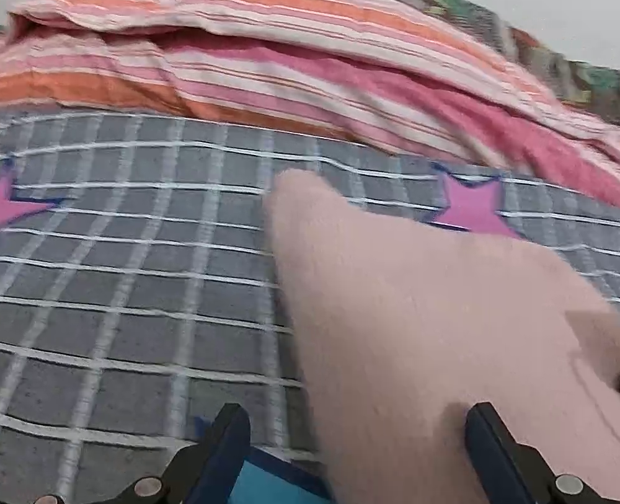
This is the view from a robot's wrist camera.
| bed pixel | (72, 351) |
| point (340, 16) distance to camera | 351 millimeters |
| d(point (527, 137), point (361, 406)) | 386 millimeters |
